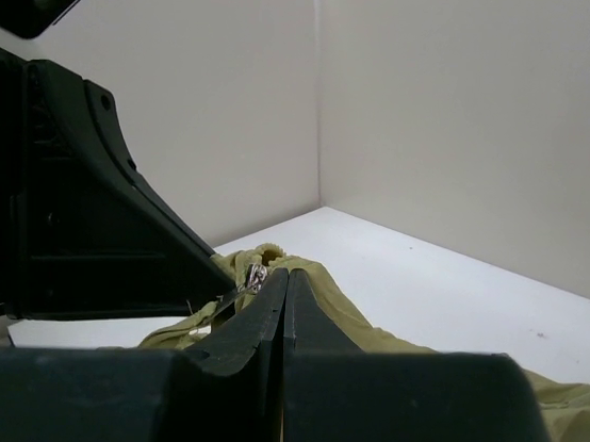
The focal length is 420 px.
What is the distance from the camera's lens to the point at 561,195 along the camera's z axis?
0.63 metres

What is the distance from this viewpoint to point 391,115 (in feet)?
2.71

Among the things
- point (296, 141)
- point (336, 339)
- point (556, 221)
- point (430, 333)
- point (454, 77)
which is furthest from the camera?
point (296, 141)

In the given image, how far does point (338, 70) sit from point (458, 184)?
14.12 inches

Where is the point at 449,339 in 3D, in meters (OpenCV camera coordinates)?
(0.216, 0.165, 0.573)

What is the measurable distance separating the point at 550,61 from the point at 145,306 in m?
0.65

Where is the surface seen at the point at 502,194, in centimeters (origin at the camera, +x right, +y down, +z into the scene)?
(35.2, -4.5, 69.8)

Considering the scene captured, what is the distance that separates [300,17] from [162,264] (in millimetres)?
837

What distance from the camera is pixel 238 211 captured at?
0.91 meters

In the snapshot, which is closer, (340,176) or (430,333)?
(430,333)

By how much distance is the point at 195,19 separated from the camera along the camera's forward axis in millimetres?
730

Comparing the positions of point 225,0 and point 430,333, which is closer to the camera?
point 430,333

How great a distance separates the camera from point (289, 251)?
836 mm

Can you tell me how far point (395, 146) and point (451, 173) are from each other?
5.13 inches

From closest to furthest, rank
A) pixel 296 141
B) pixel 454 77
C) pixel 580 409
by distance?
1. pixel 580 409
2. pixel 454 77
3. pixel 296 141

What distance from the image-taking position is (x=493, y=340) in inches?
22.29

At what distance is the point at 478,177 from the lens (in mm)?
723

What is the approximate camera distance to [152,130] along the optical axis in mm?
736

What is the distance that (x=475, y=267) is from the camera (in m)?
0.74

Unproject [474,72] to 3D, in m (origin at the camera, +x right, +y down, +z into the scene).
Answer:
(0.294, -0.242, 0.676)

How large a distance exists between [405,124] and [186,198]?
1.470 feet

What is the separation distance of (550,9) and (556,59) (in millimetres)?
68
